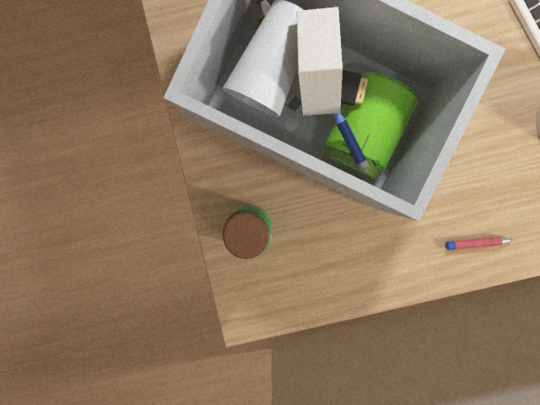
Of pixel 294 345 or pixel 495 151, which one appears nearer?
pixel 495 151

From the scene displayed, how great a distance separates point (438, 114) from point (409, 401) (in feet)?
2.54

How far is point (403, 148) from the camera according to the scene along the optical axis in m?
0.61

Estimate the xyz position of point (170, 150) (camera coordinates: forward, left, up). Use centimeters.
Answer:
(155.3, 35.9, 18.6)

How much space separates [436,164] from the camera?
1.499 feet

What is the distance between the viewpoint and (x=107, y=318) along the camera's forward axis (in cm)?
158.5

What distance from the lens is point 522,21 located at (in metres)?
0.61

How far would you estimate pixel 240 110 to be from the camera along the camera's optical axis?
619mm

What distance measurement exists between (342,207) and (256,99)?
0.23 metres

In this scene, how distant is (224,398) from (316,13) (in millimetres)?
1487

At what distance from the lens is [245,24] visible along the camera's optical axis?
1.993 feet

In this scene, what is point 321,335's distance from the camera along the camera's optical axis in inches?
61.17

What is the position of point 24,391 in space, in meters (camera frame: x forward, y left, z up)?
(1.599, 0.906, -0.700)

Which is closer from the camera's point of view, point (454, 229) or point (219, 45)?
point (219, 45)

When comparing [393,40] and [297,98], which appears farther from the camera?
[297,98]

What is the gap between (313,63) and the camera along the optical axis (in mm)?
439

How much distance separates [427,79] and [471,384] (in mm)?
794

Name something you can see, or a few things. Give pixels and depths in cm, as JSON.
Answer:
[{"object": "cup", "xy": [268, 62], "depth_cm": 47.7}, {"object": "jar", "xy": [247, 232], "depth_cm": 51.9}]
